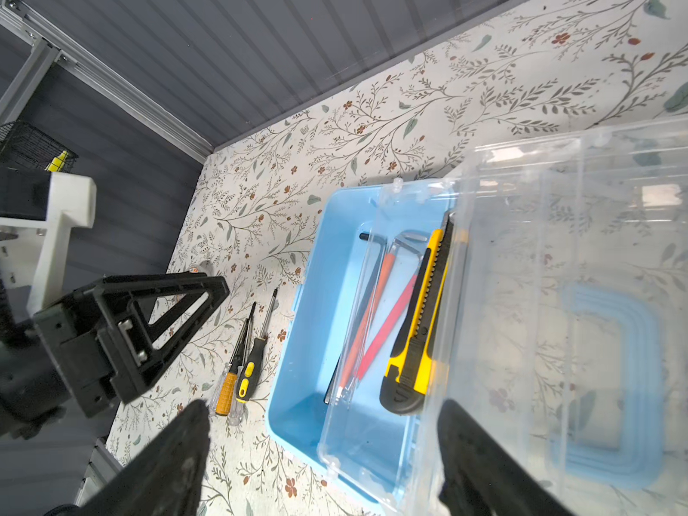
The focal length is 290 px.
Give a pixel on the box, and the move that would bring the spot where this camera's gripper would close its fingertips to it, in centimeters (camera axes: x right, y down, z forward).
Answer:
(305, 312), offset (-3.9, 1.1, 24.2)

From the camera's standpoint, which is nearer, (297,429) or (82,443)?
(297,429)

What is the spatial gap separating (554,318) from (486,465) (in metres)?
0.24

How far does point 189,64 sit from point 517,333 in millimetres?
749

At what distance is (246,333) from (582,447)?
411mm

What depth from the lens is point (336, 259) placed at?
377 mm

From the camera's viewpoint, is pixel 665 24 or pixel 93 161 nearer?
pixel 665 24

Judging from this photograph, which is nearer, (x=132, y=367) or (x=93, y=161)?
(x=132, y=367)

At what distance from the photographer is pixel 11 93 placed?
0.51m

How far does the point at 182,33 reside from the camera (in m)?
0.54

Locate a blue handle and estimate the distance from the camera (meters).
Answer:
(614, 380), 0.232 meters

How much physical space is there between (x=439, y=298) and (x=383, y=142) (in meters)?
0.29

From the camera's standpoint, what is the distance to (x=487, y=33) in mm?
403

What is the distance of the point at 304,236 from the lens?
1.547 ft

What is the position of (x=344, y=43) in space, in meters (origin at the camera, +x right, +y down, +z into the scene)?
(0.000, -0.364, 0.516)

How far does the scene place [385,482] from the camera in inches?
8.68

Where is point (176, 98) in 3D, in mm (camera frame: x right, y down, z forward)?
(-425, -379, 695)

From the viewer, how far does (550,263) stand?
277 mm

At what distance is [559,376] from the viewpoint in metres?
0.25
